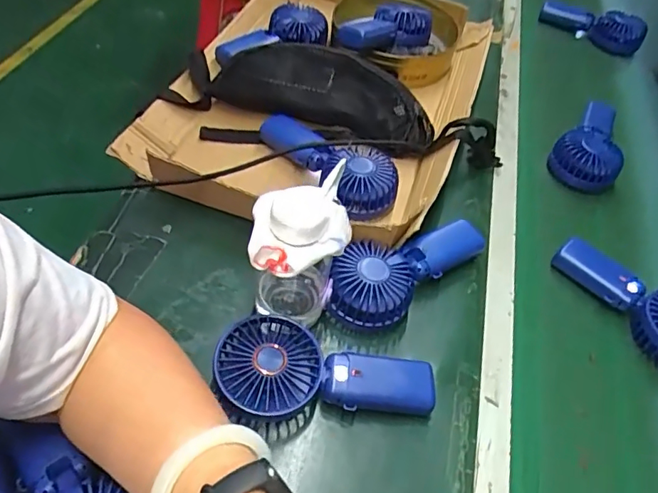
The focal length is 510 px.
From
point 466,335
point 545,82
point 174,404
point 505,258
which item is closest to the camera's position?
point 174,404

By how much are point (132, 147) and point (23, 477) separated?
1.096 feet

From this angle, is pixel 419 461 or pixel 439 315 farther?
pixel 439 315

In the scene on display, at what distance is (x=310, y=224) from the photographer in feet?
1.221

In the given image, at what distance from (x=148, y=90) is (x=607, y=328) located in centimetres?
162.0

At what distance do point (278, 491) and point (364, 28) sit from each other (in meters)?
0.548

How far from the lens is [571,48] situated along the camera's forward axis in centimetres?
95.1

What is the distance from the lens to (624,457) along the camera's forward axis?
21.11 inches

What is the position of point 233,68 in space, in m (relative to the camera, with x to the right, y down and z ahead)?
(-0.121, -0.225, 0.647)

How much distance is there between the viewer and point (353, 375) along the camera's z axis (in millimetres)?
424

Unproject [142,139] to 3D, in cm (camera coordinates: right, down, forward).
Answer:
(-20.8, -11.9, 56.7)

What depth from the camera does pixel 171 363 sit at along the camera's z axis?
349 millimetres

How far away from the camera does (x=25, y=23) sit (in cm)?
174.5

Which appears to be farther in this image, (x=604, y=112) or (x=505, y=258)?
(x=604, y=112)

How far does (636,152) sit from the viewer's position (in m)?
0.769

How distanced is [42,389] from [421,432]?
289 millimetres

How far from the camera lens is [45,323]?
0.304m

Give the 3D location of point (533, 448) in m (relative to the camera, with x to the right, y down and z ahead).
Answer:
(0.239, 0.237, 0.597)

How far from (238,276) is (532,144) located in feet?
2.852

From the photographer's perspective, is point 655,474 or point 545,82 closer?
point 655,474

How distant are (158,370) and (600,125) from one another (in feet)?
2.197

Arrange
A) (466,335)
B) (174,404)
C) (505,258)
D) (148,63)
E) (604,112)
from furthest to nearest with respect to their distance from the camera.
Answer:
(148,63) → (604,112) → (505,258) → (466,335) → (174,404)

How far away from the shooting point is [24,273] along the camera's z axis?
11.33 inches
